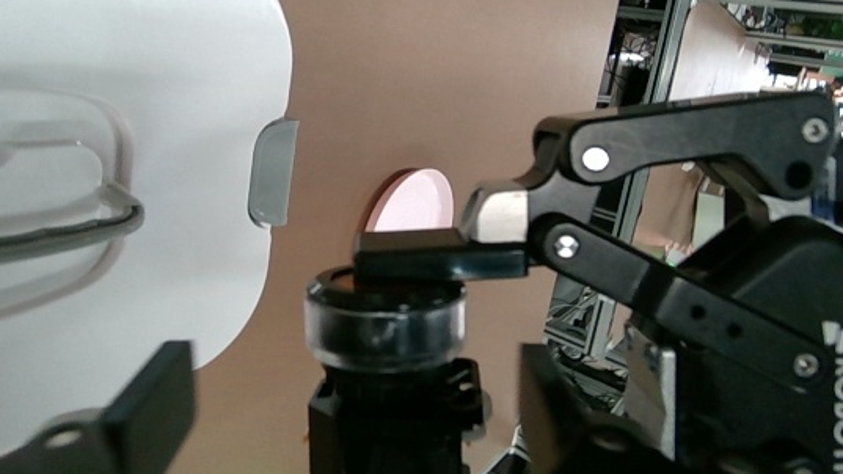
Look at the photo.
How far away from the viewer does the switch at (385,397) sit? A rough figure will do.
Around 0.19 meters
Need to align with the switch at (385,397): what's my horizontal and vertical correction? A rough figure will do.
Right by 0.01 meters / down by 0.02 meters
